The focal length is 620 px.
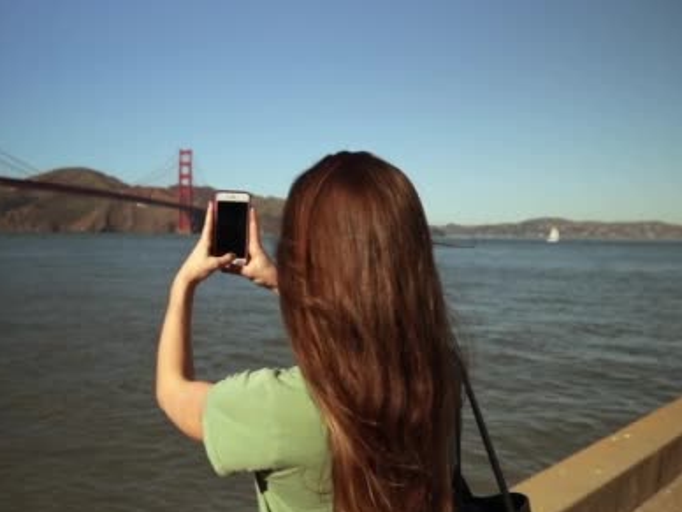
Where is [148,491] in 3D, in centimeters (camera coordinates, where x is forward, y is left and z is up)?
(408, 130, -159)

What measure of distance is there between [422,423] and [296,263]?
0.29 m

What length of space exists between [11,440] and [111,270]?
28.1 m

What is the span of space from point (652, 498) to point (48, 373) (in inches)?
280

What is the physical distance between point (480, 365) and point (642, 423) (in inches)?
219

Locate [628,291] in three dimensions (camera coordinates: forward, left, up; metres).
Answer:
(24.90, -11.07, -1.37)

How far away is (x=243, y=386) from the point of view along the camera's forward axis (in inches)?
32.5

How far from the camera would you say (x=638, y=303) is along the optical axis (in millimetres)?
19743

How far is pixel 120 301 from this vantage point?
56.0ft

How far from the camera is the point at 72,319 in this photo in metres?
13.1

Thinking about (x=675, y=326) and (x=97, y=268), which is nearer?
(x=675, y=326)

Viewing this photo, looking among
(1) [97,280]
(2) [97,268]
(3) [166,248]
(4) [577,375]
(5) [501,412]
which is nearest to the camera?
(5) [501,412]

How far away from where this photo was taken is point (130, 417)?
227 inches

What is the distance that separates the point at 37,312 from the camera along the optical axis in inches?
559

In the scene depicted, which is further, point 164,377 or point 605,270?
point 605,270

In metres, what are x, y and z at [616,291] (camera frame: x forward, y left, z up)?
(24.77, -10.56, -1.36)

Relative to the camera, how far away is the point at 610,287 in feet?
88.0

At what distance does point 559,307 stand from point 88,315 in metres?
12.7

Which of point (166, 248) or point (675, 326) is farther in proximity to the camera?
point (166, 248)

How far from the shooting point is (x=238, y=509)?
12.8ft

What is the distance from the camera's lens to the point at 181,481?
426 centimetres

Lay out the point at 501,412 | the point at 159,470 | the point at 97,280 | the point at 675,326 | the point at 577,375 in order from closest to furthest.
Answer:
the point at 159,470 → the point at 501,412 → the point at 577,375 → the point at 675,326 → the point at 97,280

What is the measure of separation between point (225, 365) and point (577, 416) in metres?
4.53
